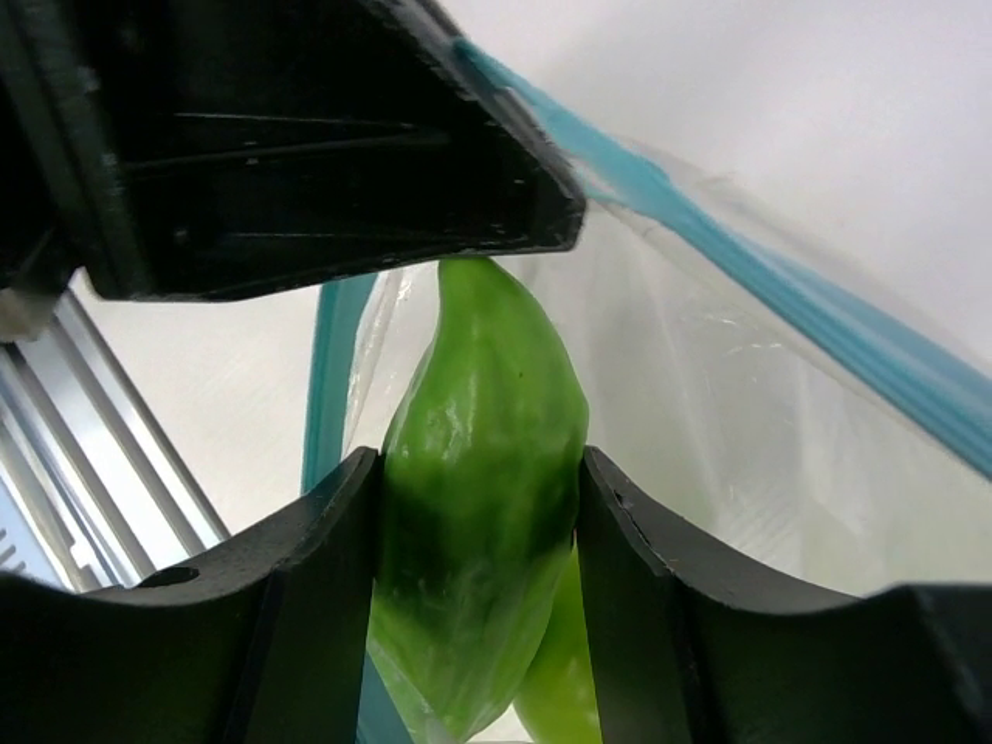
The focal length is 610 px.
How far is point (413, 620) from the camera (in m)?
0.13
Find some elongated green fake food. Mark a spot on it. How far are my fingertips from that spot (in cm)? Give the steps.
Where the fingertips would meet: at (480, 459), depth: about 14.9 cm
Elongated green fake food: at (484, 445), depth: about 12.1 cm
Forward = object depth - fingertip depth = 12.1 - 14.9 = -2.8 cm
Right of the fingertips: about 0.1 cm
Down from the fingertips: about -0.7 cm
Total distance = sqrt(forward^2 + right^2 + down^2) = sqrt((-2.8)^2 + 0.1^2 + (-0.7)^2) = 2.9 cm
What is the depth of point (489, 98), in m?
0.10
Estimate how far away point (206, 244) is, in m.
0.10
